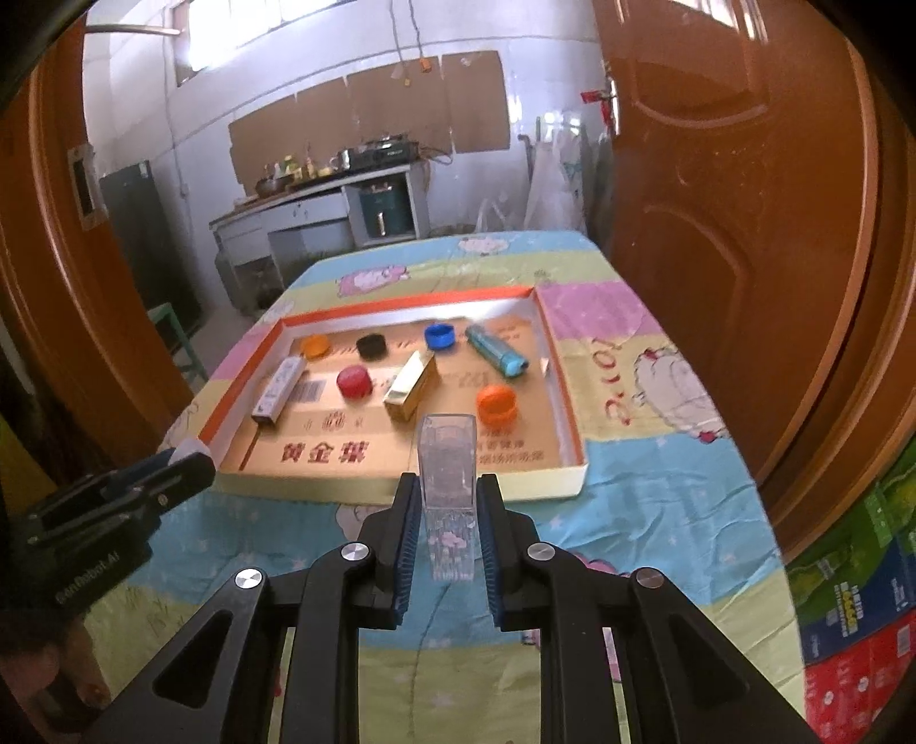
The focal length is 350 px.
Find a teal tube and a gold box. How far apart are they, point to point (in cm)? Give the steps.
Teal tube: pixel (496, 356), depth ≈ 29.0 cm
Gold box: pixel (411, 383), depth ≈ 26.9 cm
Difference across the image ≈ 7.1 cm
Depth difference = 29.0 - 26.9 = 2.1 cm
Straight-line distance = √(difference across the image² + depth difference²) = √(7.1² + 2.1²) = 7.4 cm
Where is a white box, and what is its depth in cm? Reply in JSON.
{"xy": [278, 390], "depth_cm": 30.0}
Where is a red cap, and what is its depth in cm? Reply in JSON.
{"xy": [352, 382], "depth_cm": 29.2}
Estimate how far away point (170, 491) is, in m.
0.118
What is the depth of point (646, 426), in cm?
23.3
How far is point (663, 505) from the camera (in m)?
0.184
